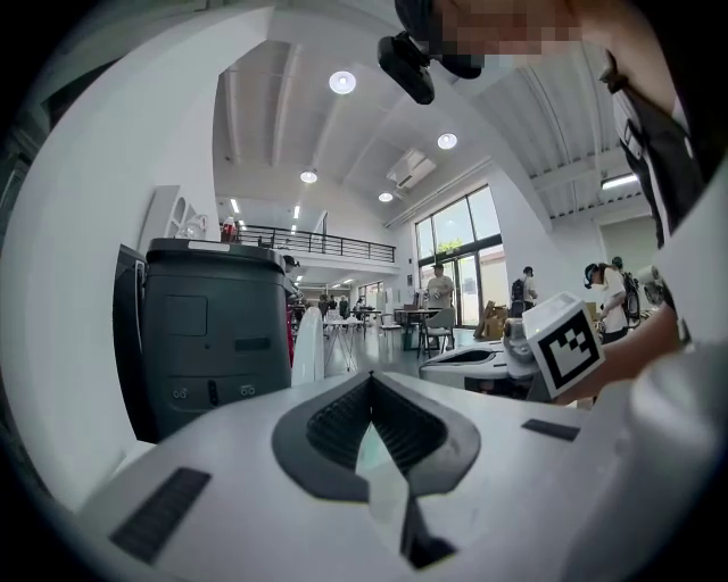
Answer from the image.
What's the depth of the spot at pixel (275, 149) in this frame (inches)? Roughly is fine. About 147 inches
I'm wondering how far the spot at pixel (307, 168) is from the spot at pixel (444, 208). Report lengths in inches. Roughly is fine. About 181 inches
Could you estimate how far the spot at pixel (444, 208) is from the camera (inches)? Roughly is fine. About 208 inches
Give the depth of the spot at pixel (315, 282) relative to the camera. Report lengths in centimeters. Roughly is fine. About 627 centimeters
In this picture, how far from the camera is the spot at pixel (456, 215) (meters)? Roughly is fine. About 4.94 meters
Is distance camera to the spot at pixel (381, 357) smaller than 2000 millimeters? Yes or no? No
